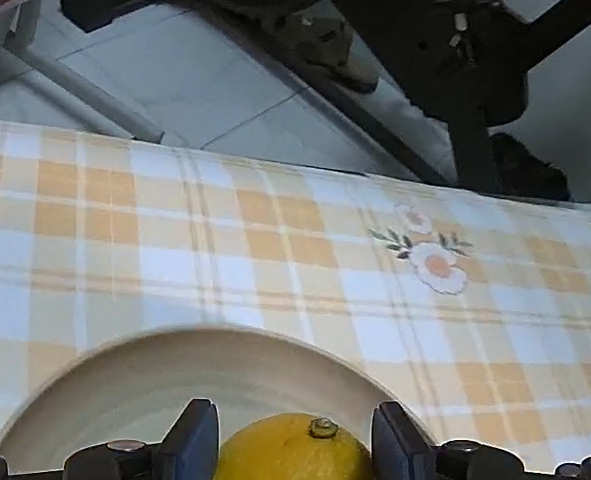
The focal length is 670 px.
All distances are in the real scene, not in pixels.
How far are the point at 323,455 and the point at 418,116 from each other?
4.339 ft

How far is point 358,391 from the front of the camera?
0.267 m

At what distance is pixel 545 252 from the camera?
44.0 cm

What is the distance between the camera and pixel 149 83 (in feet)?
3.773

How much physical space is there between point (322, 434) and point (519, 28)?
986mm

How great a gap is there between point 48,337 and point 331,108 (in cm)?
113.9

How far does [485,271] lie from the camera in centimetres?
39.6

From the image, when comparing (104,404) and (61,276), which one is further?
(61,276)

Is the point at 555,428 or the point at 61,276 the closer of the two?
the point at 61,276

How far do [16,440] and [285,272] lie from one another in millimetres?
164

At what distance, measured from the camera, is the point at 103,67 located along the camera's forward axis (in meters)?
1.121

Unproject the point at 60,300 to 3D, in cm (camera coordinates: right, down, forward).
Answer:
(-9.7, 2.5, 26.2)

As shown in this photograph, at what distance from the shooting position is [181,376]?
0.800 feet

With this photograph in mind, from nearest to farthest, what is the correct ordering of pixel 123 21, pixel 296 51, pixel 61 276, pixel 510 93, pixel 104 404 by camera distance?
pixel 104 404, pixel 61 276, pixel 510 93, pixel 123 21, pixel 296 51

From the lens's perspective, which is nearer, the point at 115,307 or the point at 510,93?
the point at 115,307

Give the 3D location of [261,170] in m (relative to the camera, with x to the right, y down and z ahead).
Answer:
(-0.019, -0.040, 0.379)

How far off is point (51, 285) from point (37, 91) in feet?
2.749

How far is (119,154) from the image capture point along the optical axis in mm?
334

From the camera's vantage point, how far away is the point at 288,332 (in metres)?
0.302

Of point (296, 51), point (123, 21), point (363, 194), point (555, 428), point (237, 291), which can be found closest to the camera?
point (237, 291)

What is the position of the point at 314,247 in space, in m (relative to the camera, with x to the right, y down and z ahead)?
(0.010, 0.004, 0.345)

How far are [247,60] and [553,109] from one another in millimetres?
641

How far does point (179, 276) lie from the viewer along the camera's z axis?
0.296 metres
